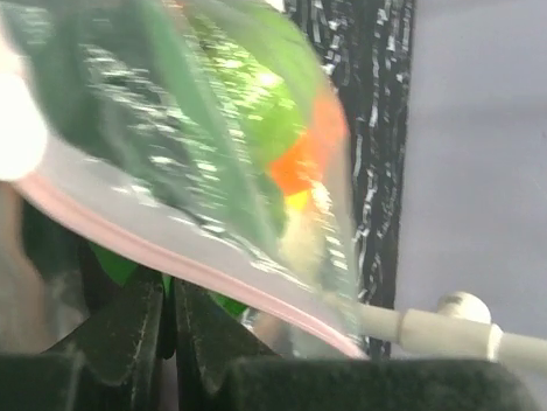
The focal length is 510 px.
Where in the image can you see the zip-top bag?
[159, 123]

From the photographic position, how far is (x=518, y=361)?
1.246ft

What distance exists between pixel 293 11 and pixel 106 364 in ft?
1.52

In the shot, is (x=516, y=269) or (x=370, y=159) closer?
(x=370, y=159)

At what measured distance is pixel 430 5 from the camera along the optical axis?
2.572 ft

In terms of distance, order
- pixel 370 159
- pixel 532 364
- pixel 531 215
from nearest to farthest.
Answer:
pixel 532 364, pixel 370 159, pixel 531 215

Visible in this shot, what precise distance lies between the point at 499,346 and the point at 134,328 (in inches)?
13.93

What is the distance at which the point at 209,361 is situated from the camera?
75mm

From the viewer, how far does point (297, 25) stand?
494 mm

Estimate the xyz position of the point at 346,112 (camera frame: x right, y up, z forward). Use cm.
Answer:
(7.8, 10.3, 58.5)

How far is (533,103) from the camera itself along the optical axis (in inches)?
28.16

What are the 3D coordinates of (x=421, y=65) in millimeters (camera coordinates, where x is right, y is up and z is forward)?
(207, 200, 777)

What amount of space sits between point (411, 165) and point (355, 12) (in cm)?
27.1

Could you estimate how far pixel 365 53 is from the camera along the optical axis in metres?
0.62

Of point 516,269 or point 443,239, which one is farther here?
point 443,239

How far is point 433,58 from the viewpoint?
0.79m

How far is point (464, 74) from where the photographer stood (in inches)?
30.06

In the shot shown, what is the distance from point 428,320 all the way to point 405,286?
1.245ft
